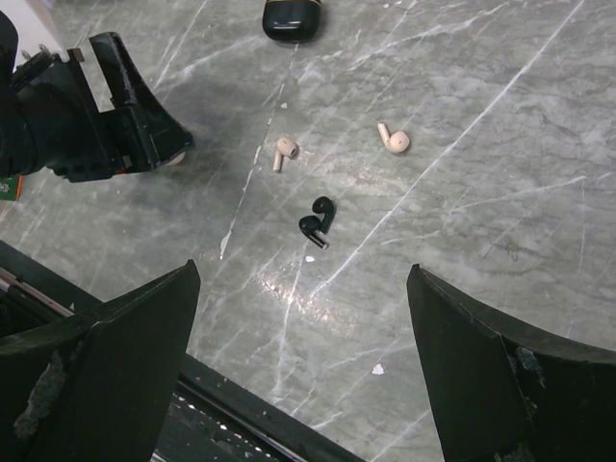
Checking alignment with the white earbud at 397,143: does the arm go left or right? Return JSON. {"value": "right"}
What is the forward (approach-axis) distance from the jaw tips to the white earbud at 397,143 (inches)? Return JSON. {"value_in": 6.4}
